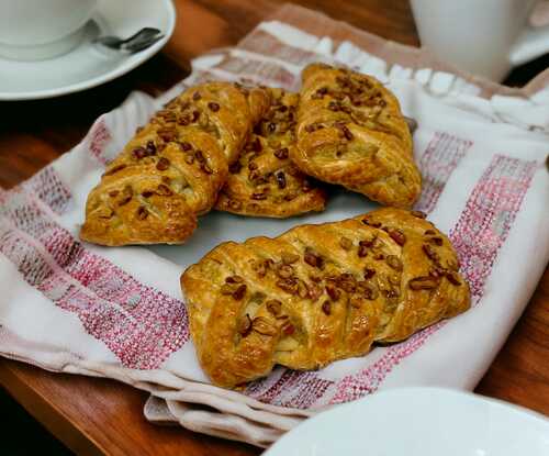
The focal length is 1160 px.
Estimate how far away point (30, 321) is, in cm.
52.9
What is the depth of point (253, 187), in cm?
58.0
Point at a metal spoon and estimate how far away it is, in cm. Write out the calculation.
Pixel: (132, 41)
Opposite edges: (93, 42), (163, 36)
Size in pixels = sqrt((163 - 93)**2 + (42 - 36)**2) = 70 px
Actual size ~ 4.1 cm
Distance from the camera = focal length * actual size / size in pixels = 1160 * 4.1 / 70 = 67.9 cm
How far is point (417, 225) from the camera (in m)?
0.541
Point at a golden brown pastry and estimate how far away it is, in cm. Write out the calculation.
Pixel: (320, 293)
Opposite edges: (190, 324), (456, 260)
Size in pixels = sqrt((456 - 190)**2 + (324 - 260)**2) = 274 px
Actual size ~ 12.0 cm
Distance from the camera = focal length * actual size / size in pixels = 1160 * 12.0 / 274 = 50.8 cm
